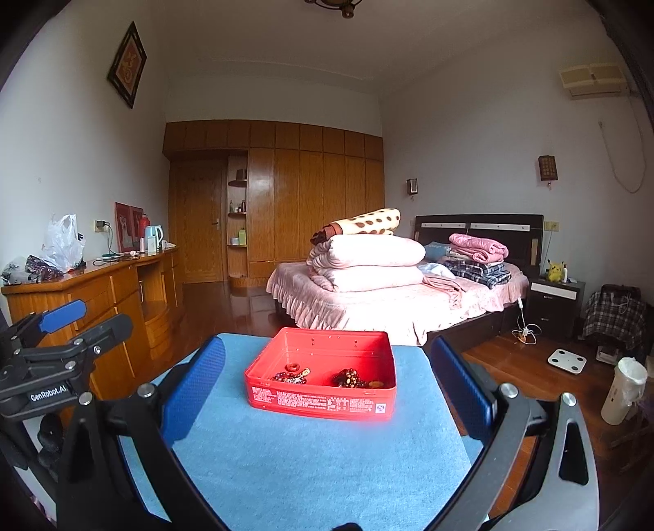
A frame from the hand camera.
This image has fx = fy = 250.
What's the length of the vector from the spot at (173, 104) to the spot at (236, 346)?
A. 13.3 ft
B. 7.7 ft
A
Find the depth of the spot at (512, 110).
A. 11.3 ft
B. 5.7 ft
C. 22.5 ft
B
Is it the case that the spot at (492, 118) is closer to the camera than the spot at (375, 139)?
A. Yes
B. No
A
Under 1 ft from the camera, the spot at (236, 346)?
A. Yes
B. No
B
